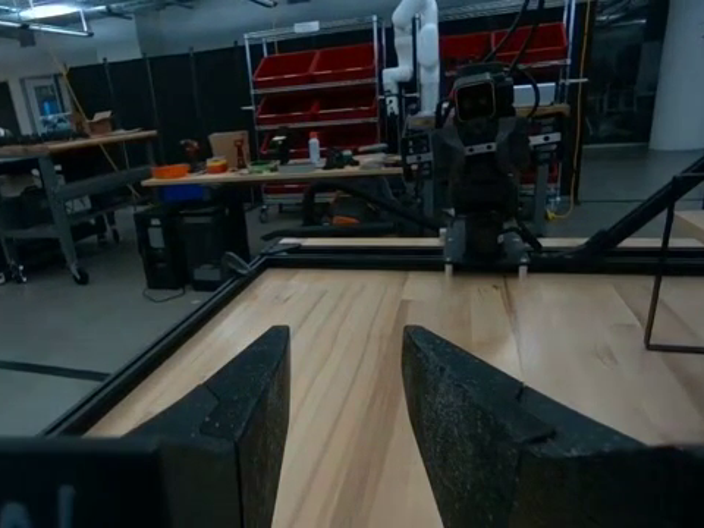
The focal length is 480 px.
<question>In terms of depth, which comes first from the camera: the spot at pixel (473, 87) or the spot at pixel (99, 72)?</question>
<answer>spot at pixel (473, 87)</answer>
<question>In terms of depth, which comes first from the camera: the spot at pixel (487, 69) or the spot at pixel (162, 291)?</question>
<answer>spot at pixel (487, 69)</answer>
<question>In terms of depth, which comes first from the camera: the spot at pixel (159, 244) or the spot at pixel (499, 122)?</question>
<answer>spot at pixel (499, 122)</answer>
